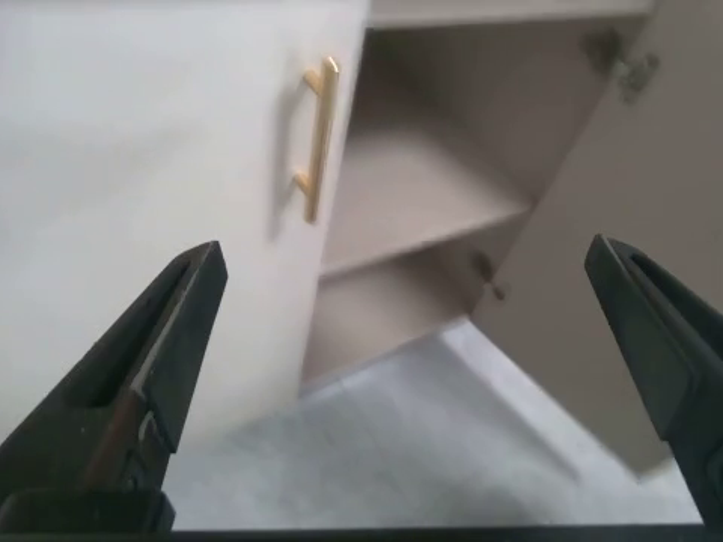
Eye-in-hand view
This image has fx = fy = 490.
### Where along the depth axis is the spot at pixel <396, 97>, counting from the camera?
0.902 meters

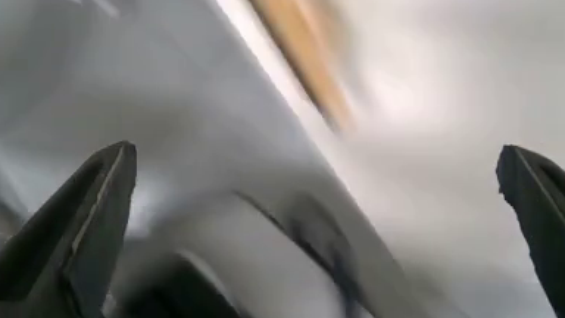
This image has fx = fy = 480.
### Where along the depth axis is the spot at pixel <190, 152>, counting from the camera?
0.908 meters

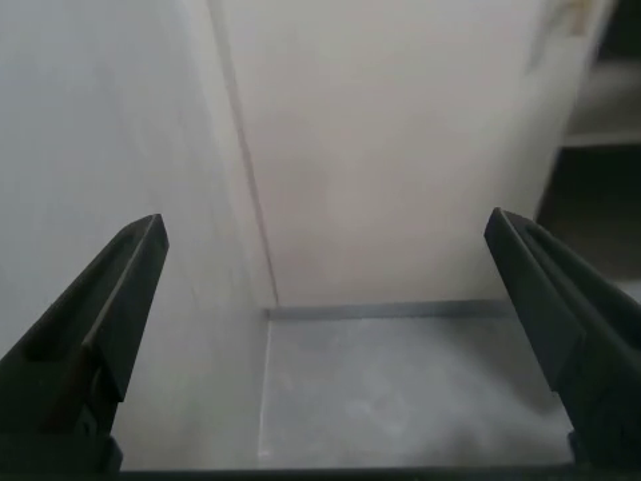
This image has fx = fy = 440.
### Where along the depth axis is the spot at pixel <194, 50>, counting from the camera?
0.451 meters

